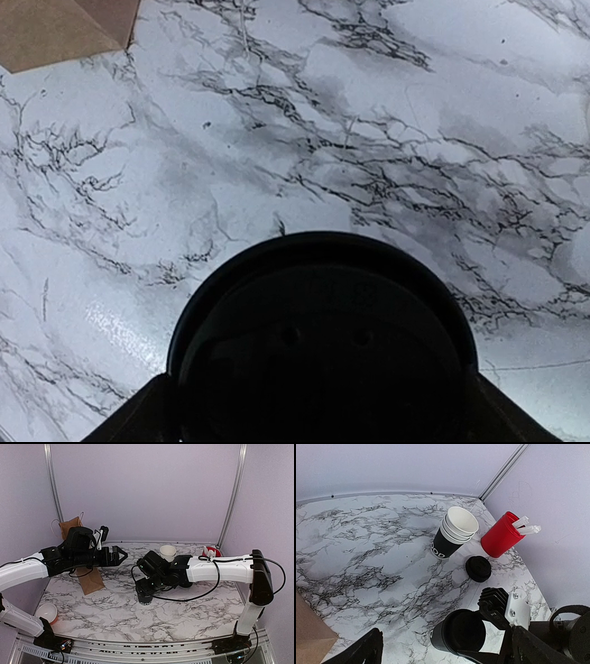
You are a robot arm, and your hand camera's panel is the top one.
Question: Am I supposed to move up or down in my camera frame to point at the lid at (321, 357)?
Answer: Up

